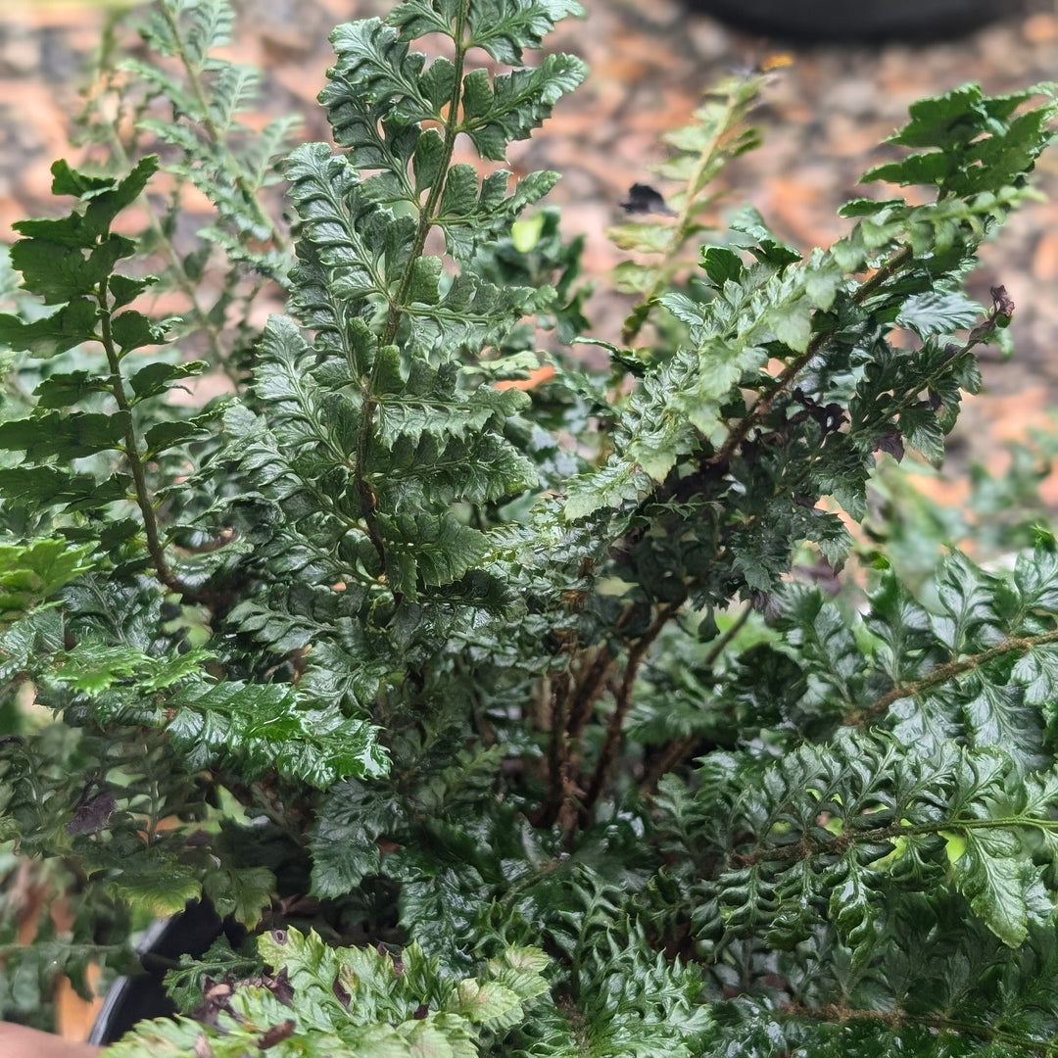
- estimated depth of the black pot seen at column 155, row 967 (centimeters): 49.8
